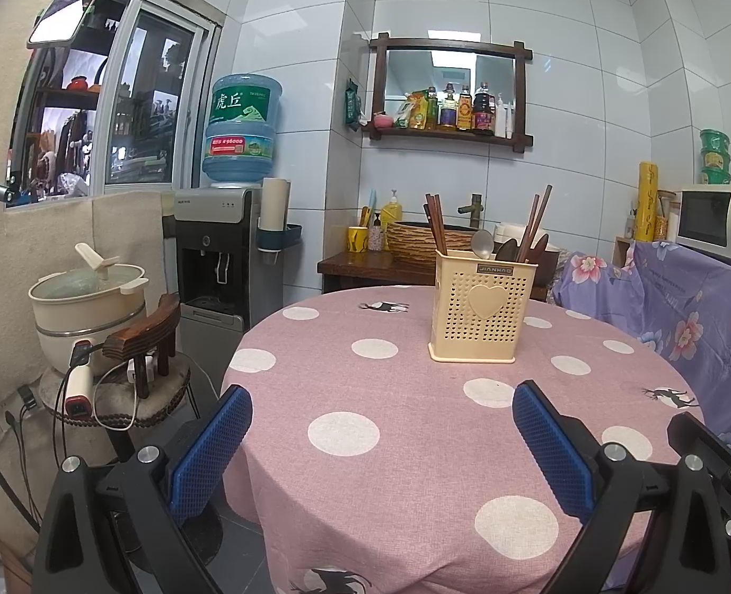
The surface at 185,149 is at a depth of 102.4 cm.
The Euclidean distance from the surface at 413,171 to the surface at 581,396 measures 128.1 cm.
In camera coordinates, the surface at 413,171 has a depth of 141.7 cm.
From where the picture was taken, the surface at 530,378 is about 41.3 cm away.
Of the surface at 581,396 and the surface at 210,246, the one nearer the lens is the surface at 581,396.
